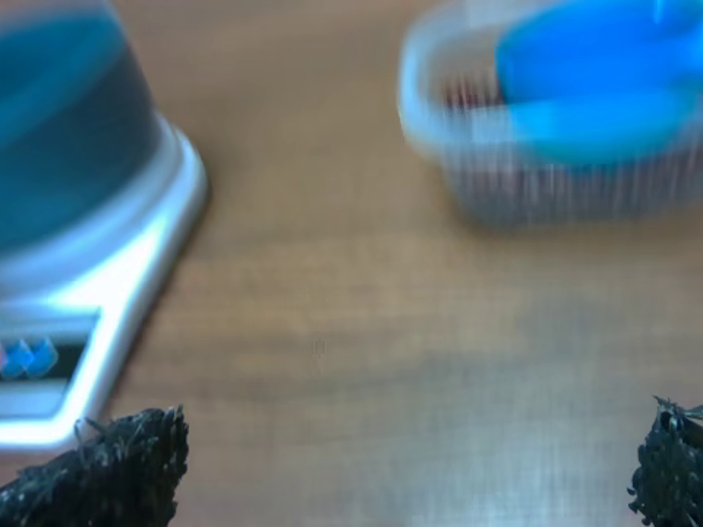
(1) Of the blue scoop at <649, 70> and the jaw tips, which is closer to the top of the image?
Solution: the blue scoop at <649, 70>
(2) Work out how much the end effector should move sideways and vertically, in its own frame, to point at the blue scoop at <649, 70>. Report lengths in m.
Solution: right 0.084 m / up 0.063 m
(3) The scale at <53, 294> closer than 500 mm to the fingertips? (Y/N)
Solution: Y
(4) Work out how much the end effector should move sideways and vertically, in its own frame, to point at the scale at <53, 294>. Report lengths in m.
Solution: left 0.192 m / down 0.047 m
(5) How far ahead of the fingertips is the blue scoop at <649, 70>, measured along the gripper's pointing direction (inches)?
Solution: 4.6 in
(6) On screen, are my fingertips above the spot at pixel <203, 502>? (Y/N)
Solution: Y
